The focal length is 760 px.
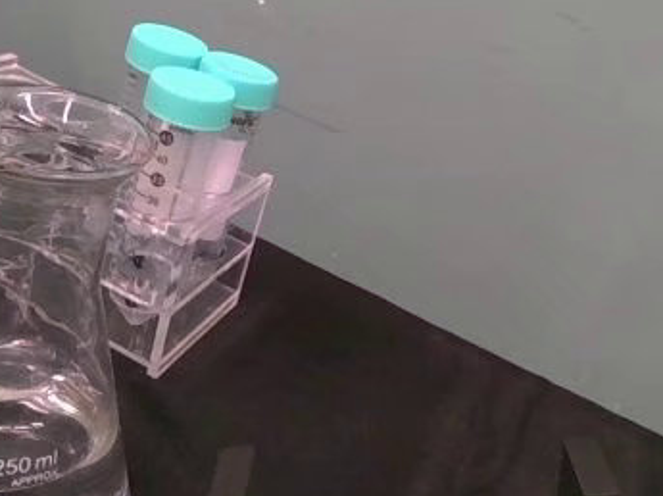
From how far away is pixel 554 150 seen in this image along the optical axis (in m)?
0.638

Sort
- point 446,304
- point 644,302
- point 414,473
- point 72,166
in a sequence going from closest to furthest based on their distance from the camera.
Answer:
point 72,166, point 414,473, point 644,302, point 446,304

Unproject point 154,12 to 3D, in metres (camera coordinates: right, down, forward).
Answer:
(-0.171, -0.228, 0.722)

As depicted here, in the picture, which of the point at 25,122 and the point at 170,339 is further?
the point at 170,339

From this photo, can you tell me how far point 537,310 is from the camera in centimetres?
70.0

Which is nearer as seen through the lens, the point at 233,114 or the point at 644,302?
the point at 233,114

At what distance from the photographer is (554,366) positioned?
0.716 m

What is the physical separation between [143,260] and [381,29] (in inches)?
16.17

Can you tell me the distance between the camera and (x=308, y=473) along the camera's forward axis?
32.0 cm

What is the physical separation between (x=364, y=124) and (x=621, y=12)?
0.239 meters

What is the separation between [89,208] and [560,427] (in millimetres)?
294

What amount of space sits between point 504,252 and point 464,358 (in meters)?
0.305

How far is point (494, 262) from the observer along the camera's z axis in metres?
0.697

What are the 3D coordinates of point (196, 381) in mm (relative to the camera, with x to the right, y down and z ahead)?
(-59, 58, 337)

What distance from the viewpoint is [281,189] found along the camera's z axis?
74.8 cm

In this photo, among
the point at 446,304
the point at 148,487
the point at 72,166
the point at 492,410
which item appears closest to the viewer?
the point at 72,166

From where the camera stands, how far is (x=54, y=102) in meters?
0.174

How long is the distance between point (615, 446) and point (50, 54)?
2.186 feet

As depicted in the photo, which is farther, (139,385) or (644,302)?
(644,302)

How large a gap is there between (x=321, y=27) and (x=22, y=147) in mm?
543

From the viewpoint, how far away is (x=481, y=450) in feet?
1.173

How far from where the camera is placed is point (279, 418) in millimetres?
337

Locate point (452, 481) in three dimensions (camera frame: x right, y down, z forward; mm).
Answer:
(54, 103, 339)
